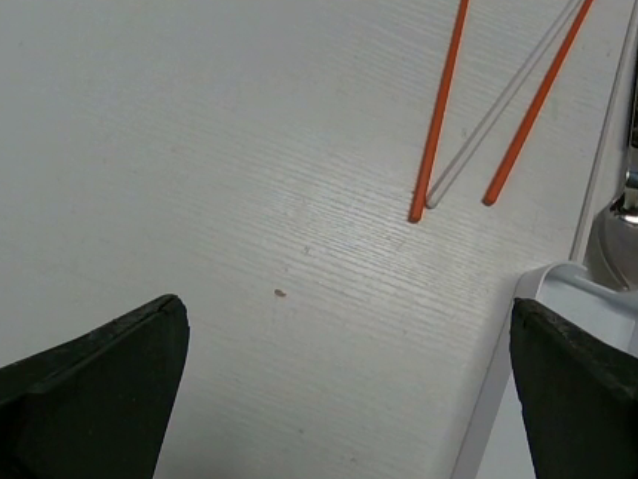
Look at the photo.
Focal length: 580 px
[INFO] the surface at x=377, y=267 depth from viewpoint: 348 millimeters
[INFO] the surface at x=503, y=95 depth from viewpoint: 369 millimeters
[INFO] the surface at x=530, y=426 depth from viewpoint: 126 millimeters
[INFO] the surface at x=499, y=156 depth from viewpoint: 364 millimeters
